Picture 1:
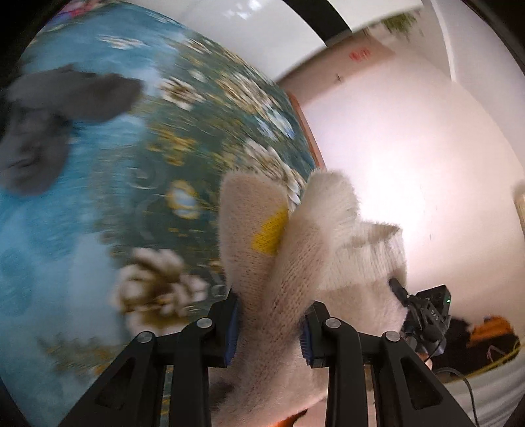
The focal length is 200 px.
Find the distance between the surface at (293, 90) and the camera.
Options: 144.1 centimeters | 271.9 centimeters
271.9 centimeters
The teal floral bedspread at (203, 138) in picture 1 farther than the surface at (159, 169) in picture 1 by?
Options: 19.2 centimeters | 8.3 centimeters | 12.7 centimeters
12.7 centimeters
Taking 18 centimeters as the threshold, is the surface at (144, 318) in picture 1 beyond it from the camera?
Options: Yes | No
Yes
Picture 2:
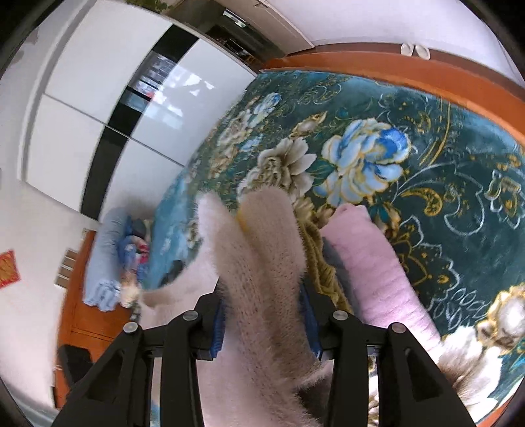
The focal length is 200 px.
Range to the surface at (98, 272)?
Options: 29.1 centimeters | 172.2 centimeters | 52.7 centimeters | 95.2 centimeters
95.2 centimeters
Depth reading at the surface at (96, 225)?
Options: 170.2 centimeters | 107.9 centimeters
170.2 centimeters
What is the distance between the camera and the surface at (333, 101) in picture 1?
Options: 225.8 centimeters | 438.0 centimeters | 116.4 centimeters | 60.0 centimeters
225.8 centimeters
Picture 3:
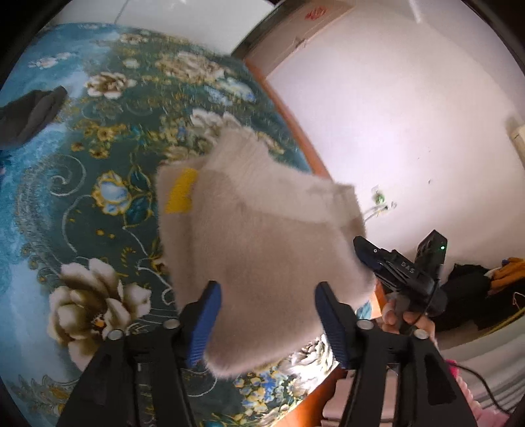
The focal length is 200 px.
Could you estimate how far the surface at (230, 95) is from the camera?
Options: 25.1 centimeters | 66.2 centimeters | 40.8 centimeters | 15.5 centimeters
66.2 centimeters
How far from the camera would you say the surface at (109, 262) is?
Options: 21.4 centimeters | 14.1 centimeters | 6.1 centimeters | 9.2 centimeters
21.4 centimeters
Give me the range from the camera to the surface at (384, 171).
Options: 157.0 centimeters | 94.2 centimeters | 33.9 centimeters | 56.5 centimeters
157.0 centimeters
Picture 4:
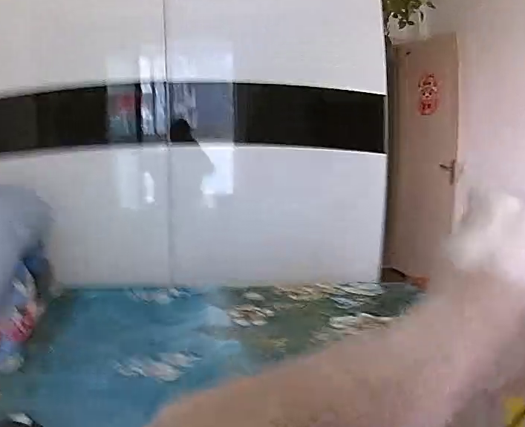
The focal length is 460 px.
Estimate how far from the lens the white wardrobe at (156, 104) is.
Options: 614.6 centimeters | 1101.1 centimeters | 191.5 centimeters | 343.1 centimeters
191.5 centimeters
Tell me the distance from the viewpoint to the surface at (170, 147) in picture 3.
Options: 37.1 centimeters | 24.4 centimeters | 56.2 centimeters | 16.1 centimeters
37.1 centimeters
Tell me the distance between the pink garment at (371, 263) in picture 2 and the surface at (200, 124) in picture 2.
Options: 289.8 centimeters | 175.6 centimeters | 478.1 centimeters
175.6 centimeters
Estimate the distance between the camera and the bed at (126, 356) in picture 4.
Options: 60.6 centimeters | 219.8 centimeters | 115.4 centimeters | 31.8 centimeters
115.4 centimeters
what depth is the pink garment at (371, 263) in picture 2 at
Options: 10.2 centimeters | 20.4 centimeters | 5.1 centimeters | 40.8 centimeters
20.4 centimeters
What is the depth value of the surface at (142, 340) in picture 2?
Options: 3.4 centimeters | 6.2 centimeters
6.2 centimeters
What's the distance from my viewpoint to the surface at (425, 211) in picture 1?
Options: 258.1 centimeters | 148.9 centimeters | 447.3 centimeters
148.9 centimeters
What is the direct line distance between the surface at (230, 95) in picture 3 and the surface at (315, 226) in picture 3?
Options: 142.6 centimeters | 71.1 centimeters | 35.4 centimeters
71.1 centimeters
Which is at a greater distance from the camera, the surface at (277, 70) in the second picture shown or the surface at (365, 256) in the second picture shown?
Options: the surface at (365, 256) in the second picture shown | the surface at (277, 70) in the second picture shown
the surface at (277, 70) in the second picture shown
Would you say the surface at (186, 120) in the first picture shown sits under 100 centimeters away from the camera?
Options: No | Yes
Yes
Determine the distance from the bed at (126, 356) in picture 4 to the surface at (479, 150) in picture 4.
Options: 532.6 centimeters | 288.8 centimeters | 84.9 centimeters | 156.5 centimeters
288.8 centimeters
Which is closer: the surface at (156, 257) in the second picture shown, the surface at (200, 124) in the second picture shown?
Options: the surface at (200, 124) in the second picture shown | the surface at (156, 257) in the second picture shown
the surface at (156, 257) in the second picture shown
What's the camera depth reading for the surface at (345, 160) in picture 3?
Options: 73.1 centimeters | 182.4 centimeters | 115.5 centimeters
182.4 centimeters
